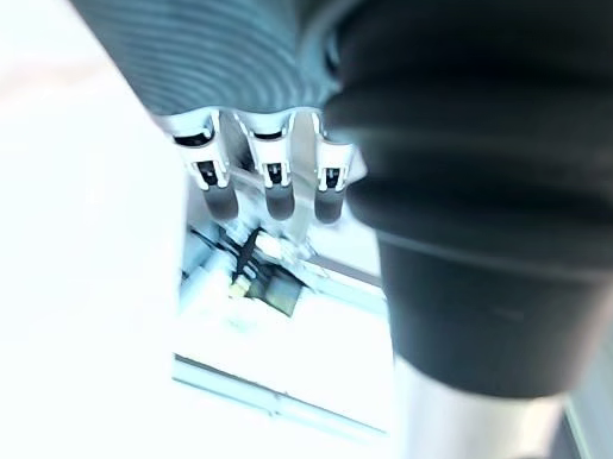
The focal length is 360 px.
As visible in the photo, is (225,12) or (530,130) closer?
(530,130)

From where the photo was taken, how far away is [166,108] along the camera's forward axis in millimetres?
103

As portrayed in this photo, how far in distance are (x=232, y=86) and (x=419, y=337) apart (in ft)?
0.25

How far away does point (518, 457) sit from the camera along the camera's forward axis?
0.09 meters

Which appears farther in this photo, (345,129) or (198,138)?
(198,138)

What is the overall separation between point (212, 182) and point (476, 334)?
118mm

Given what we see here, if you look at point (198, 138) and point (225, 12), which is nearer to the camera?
point (225, 12)

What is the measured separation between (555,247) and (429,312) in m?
0.03

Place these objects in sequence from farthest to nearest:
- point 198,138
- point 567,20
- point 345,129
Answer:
1. point 198,138
2. point 345,129
3. point 567,20

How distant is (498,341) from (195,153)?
0.355ft

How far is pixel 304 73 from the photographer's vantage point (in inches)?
3.46

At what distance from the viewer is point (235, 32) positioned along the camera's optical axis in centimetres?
8.0

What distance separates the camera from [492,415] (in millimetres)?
79

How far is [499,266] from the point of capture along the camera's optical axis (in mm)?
64

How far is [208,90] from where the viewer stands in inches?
3.78

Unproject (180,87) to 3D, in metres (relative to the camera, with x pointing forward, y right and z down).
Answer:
(0.095, -0.033, -0.037)

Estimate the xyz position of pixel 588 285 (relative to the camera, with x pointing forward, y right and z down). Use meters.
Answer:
(0.063, 0.049, 0.010)

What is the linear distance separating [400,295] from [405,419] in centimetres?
3.9

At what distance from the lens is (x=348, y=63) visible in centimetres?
6.9

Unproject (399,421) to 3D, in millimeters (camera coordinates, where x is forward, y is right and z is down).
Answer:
(97, 26, 53)

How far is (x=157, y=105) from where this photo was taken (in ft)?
0.34

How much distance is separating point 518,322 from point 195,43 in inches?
3.51

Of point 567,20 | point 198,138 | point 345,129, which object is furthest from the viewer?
point 198,138
